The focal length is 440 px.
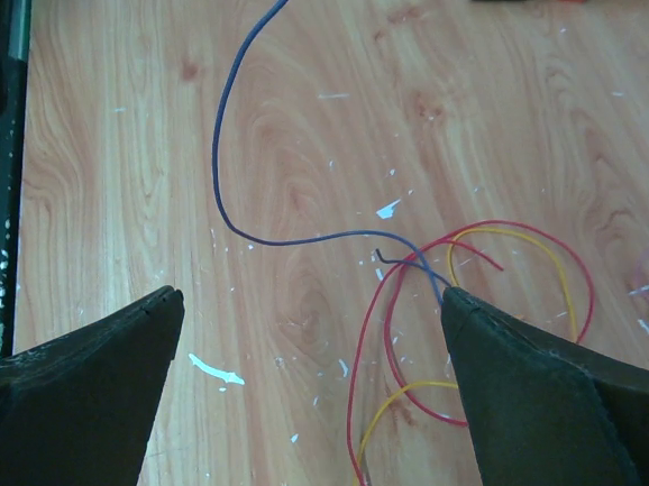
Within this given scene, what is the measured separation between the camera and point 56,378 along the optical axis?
78mm

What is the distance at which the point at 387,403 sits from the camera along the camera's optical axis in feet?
0.76

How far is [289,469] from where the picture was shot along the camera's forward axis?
0.22 m

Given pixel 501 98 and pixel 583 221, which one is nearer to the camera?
pixel 583 221

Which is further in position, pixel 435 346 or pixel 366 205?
pixel 366 205

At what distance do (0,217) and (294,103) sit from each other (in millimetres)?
203

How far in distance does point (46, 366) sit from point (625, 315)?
284 millimetres

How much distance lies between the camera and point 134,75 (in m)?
0.31

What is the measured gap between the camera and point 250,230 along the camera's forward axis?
266mm

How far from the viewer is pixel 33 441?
0.236 feet

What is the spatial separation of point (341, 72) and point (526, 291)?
0.629 feet

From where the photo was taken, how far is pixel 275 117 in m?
0.30

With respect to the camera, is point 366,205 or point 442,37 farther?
point 442,37

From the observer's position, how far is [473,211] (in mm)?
274

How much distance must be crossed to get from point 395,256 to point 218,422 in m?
0.14

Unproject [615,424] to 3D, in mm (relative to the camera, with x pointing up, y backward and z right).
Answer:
(-27, -66, 44)

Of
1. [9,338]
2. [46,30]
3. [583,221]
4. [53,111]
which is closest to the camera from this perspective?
[9,338]

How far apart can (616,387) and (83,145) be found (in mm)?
313

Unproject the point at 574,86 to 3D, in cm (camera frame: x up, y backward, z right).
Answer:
(11.1, -31.1, 17.7)

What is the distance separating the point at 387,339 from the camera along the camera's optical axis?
0.24 metres

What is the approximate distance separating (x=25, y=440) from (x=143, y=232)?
208mm

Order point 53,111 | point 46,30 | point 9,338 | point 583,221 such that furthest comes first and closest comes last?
point 46,30 → point 53,111 → point 583,221 → point 9,338

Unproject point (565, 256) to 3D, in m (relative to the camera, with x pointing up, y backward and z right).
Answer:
(-0.008, -0.264, 0.145)
